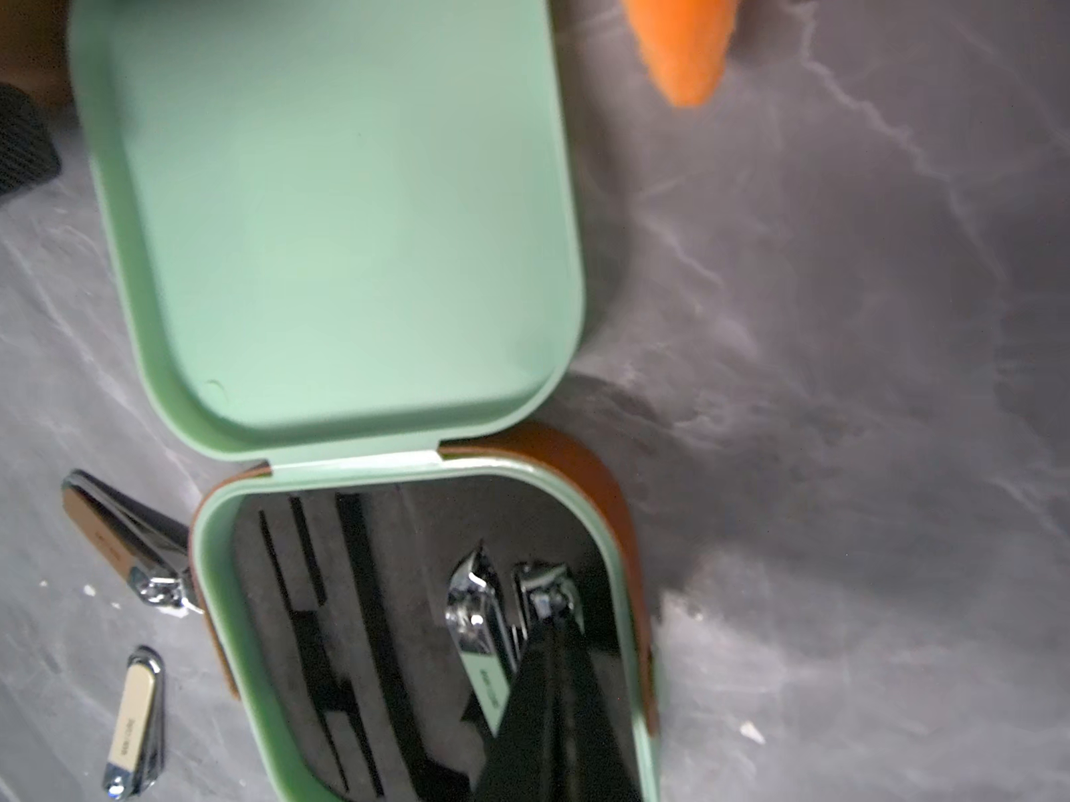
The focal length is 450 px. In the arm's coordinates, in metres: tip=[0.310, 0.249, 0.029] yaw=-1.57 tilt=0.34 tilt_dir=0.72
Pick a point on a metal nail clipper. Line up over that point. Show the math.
Metal nail clipper: pixel (542, 589)
Where the gripper would land: (539, 632)
Gap right in the image ≈ 0.000 m
Gap up in the image ≈ 0.009 m
Image right, in the arm's axes = (cos(yaw), sin(yaw)) = (cos(-1.57), sin(-1.57)) = (0.001, -1.000)
Image up, in the arm's axes = (-sin(yaw), cos(yaw)) = (1.000, 0.001)
Move = gap right * image right + gap up * image up = 0.000 * (0.001, -1.000) + 0.009 * (1.000, 0.001) = (0.009, 0.000) m
New position = tip + move = (0.310, 0.249) + (0.009, 0.000) = (0.319, 0.249) m
Length of the move = sqrt(0.009^2 + 0.000^2) = 0.009 m
Lined up before the move (within 0.02 m)? 0.009 < 0.02, so yes
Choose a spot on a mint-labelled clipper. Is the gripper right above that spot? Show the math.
Mint-labelled clipper: pixel (478, 624)
Where the gripper would land: (539, 632)
Gap right in the image ≈ -0.015 m
Gap up in the image ≈ -0.001 m
Image right, in the arm's axes = (cos(yaw), sin(yaw)) = (cos(-1.57), sin(-1.57)) = (0.001, -1.000)
Image up, in the arm's axes = (-sin(yaw), cos(yaw)) = (1.000, 0.001)
Move = gap right * image right + gap up * image up = -0.015 * (0.001, -1.000) + (-0.001) * (1.000, 0.001) = (-0.001, 0.015) m
New position = tip + move = (0.310, 0.249) + (-0.001, 0.015) = (0.309, 0.264) m
Length of the move = sqrt((-0.001)^2 + 0.015^2) = 0.015 m
Lined up (within 0.02 m)? 0.015 < 0.02, so yes
